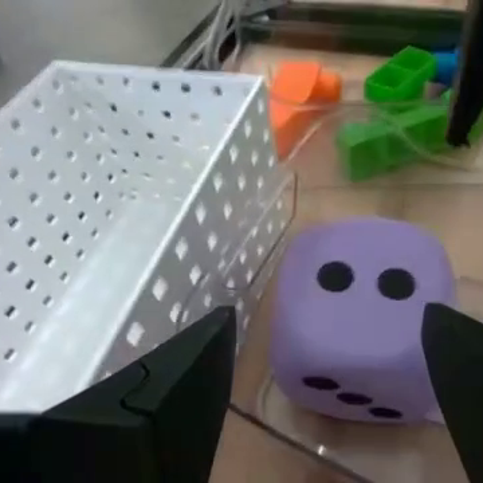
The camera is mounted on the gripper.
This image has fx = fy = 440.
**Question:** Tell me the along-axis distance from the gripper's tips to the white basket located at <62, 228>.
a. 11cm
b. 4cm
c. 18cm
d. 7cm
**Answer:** c

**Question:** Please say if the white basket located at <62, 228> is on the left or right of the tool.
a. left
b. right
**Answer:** a

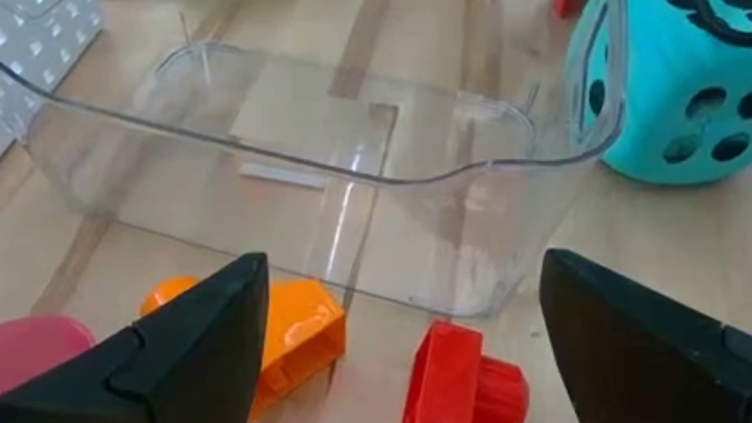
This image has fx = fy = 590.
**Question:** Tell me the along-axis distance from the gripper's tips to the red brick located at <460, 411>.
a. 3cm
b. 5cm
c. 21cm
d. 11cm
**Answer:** b

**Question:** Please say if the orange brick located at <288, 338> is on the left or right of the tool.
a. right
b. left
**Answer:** b

